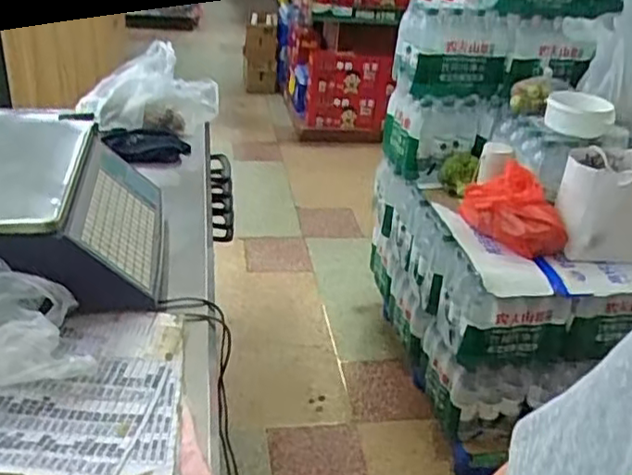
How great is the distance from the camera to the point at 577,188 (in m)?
1.24

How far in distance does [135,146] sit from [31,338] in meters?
0.64

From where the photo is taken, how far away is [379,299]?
228.4 centimetres

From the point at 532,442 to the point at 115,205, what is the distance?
784 mm

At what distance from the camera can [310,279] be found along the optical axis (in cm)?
245.2

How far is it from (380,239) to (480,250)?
664 millimetres

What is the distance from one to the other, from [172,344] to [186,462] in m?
0.19

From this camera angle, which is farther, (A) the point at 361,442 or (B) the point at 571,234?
(A) the point at 361,442

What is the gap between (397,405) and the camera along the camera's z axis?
187.3 centimetres

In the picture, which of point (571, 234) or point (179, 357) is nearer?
point (179, 357)

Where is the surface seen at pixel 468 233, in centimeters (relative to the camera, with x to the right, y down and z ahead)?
(35.2, -1.0, 149.9)

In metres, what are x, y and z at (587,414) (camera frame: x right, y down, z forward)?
(0.106, 0.069, 0.255)

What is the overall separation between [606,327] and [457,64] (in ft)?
2.23

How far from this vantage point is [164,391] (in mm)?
750

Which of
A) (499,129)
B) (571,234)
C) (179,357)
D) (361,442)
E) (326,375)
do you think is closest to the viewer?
(179,357)

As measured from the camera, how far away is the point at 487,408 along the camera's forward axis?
61.74 inches

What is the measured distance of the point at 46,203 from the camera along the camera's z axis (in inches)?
32.06

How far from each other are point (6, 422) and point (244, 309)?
4.941 ft

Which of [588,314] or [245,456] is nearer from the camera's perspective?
[588,314]

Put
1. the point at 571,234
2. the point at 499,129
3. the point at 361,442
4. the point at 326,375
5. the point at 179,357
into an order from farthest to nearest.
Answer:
the point at 326,375 → the point at 361,442 → the point at 499,129 → the point at 571,234 → the point at 179,357

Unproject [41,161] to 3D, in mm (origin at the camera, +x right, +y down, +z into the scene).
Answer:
(-364, -100, 861)

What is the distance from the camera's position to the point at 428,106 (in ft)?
5.39

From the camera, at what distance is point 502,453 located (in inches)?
63.35
